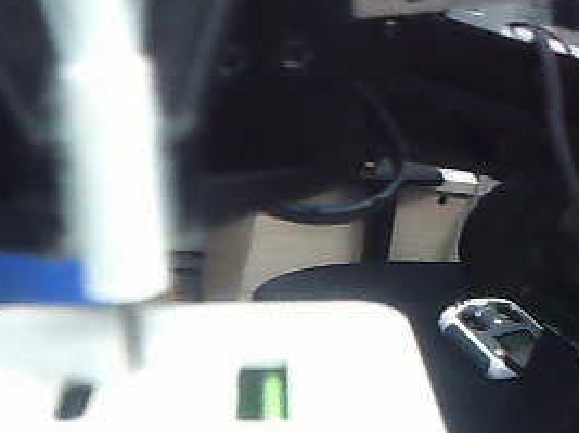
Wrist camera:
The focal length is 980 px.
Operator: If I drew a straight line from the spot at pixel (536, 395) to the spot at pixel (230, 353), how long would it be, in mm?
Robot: I get 410 mm.
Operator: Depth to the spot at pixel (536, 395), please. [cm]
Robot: 47.1 cm or so.
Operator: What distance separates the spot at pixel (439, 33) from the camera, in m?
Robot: About 0.293 m.
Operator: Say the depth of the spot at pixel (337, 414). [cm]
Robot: About 7.7 cm from the camera.
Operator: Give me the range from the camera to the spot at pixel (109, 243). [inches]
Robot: 3.2 in from the camera.
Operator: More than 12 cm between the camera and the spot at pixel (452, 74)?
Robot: yes
